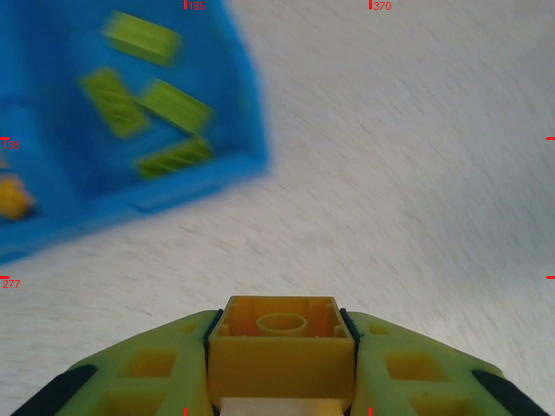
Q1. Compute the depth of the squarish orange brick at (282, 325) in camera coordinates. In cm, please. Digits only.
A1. 8.4

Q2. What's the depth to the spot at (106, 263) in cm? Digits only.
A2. 28.5

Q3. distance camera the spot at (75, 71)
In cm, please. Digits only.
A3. 32.9

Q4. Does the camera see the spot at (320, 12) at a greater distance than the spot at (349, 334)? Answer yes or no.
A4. yes

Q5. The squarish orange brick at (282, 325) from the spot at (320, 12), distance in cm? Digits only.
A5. 40.9

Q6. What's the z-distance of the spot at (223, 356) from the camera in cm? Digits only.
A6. 6.9

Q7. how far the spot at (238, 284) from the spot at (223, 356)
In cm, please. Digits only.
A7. 22.6

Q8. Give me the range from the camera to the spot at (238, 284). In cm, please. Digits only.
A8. 29.0

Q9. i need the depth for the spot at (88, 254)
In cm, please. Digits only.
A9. 28.6

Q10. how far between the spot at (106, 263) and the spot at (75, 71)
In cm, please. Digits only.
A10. 19.4

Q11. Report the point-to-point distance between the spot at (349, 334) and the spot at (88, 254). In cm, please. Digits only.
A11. 27.6

